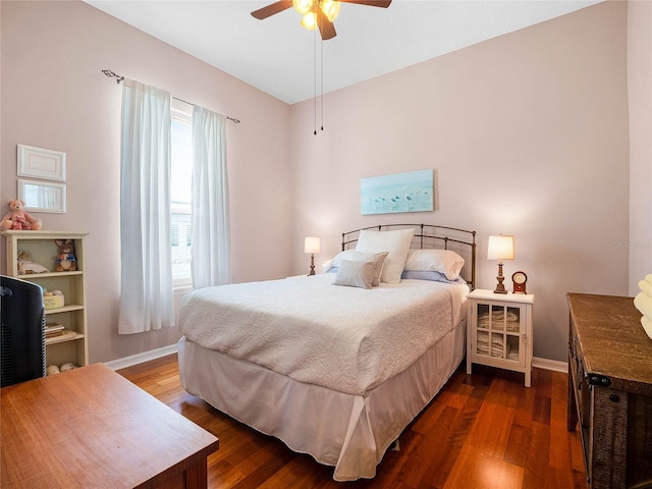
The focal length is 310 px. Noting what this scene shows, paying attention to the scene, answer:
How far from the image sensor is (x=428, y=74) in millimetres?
3283

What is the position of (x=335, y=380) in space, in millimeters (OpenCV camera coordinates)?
(43, 605, 1392)

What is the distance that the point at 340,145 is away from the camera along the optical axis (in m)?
3.93

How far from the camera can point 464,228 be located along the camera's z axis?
10.2 ft

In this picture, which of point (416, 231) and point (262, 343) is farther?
point (416, 231)

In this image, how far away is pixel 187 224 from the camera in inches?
130

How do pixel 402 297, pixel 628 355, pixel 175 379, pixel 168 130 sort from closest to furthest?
1. pixel 628 355
2. pixel 402 297
3. pixel 175 379
4. pixel 168 130

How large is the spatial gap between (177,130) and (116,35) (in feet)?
2.86

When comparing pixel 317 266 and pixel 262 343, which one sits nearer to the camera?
pixel 262 343

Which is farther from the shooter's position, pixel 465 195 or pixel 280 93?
pixel 280 93

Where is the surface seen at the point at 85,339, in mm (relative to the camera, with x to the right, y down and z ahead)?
(-1769, 699, 2297)

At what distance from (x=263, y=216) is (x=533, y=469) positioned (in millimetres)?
3457

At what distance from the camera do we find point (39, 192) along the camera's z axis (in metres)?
2.30

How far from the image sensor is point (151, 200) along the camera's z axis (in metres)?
2.83

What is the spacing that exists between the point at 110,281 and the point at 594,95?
14.0 ft

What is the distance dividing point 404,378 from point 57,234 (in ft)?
7.98

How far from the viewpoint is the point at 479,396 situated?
7.30 feet

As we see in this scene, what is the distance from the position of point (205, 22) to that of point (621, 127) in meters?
3.50

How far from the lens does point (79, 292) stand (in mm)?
2357

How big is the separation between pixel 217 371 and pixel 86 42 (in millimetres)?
2797

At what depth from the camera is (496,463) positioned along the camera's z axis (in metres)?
1.55

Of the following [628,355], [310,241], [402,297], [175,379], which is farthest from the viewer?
[310,241]

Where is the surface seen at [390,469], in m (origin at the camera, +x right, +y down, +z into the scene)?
(0.31, 1.09, 1.52)
